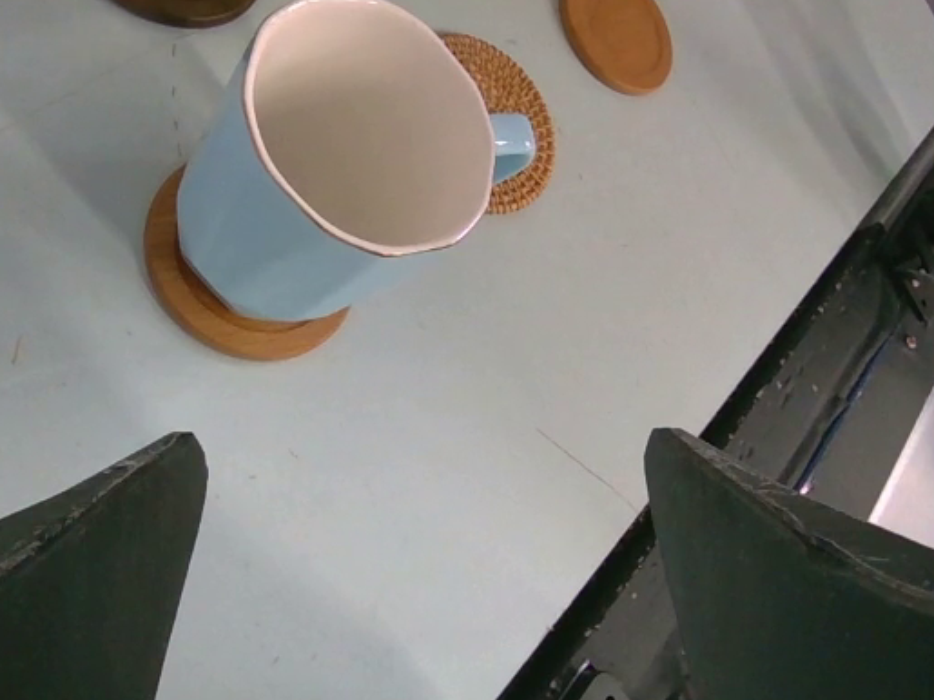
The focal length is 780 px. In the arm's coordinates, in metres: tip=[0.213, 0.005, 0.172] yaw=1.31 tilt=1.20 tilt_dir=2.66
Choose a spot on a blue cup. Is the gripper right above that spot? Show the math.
Blue cup: pixel (354, 156)
Going straight down, the gripper lands at: (200, 510)
Error right in the image ≈ 0.024 m
Error up in the image ≈ 0.115 m
Image right, in the arm's axes = (cos(yaw), sin(yaw)) = (cos(1.31), sin(1.31)) = (0.258, 0.966)
Image up, in the arm's axes = (-sin(yaw), cos(yaw)) = (-0.966, 0.258)
Move = error right · image right + error up · image up = 0.024 · (0.258, 0.966) + 0.115 · (-0.966, 0.258) = (-0.105, 0.053) m
Target = tip + move = (0.213, 0.005) + (-0.105, 0.053) = (0.108, 0.058) m
Length of the move = √((-0.105)² + 0.053²) = 0.118 m
Lined up (within 0.02 m)? 0.118 ≥ 0.02, so no
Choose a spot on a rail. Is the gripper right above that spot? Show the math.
Rail: pixel (817, 374)
Going straight down, the gripper lands at: (200, 510)
Error right in the image ≈ 0.396 m
Error up in the image ≈ 0.102 m
Image right, in the arm's axes = (cos(yaw), sin(yaw)) = (cos(1.31), sin(1.31)) = (0.258, 0.966)
Image up, in the arm's axes = (-sin(yaw), cos(yaw)) = (-0.966, 0.258)
Move = error right · image right + error up · image up = 0.396 · (0.258, 0.966) + 0.102 · (-0.966, 0.258) = (0.004, 0.409) m
Target = tip + move = (0.213, 0.005) + (0.004, 0.409) = (0.217, 0.414) m
Length of the move = √(0.004² + 0.409²) = 0.409 m
Lined up (within 0.02 m)? 0.409 ≥ 0.02, so no
